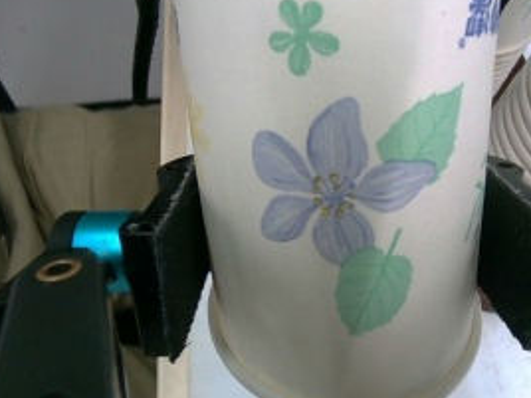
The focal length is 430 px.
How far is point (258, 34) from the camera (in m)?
0.07
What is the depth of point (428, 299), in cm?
8.3
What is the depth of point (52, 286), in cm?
6.6
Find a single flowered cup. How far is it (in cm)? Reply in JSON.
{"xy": [337, 187], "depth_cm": 7.2}
